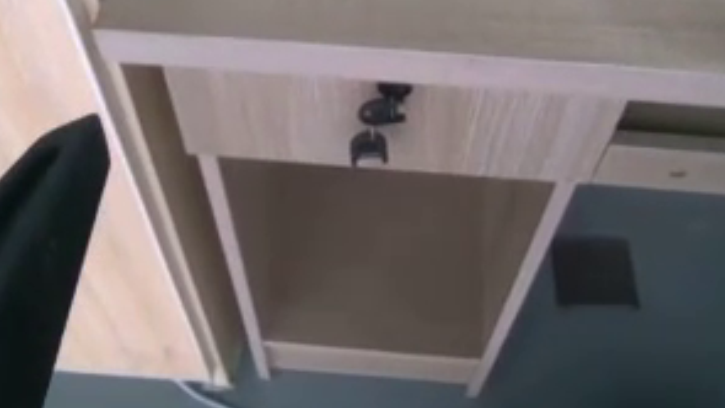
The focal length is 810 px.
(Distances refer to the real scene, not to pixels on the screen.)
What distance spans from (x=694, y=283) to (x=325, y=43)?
35.94 inches

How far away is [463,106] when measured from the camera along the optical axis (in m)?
0.520

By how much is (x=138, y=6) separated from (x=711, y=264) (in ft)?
3.291

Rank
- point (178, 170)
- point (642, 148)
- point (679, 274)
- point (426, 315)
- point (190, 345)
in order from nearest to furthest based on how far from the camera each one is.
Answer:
point (642, 148) < point (178, 170) < point (190, 345) < point (426, 315) < point (679, 274)

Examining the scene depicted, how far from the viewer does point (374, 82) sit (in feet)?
1.645

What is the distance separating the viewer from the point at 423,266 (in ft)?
3.442

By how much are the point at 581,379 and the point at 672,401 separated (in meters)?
0.122

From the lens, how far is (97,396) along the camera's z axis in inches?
42.69

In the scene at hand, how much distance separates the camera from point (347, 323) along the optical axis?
1.007 meters

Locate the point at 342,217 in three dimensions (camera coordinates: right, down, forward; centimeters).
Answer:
(-2.5, 1.8, 107.7)

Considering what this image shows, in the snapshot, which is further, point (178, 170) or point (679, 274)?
point (679, 274)

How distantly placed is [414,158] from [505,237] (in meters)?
0.317

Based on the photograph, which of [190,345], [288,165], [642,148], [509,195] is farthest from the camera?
[288,165]

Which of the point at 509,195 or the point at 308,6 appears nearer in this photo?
the point at 308,6

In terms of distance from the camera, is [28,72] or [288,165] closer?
[28,72]

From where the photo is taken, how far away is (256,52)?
464mm

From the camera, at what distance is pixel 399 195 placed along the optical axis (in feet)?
3.607

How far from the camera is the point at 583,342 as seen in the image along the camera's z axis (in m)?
1.138

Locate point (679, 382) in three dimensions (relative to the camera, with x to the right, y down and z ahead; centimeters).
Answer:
(43.1, 24.2, 111.7)

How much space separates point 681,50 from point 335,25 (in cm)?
20.0

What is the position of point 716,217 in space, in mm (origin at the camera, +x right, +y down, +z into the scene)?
(541, 20, 1246)

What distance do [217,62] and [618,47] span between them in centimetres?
23.3

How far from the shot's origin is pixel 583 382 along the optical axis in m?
1.112
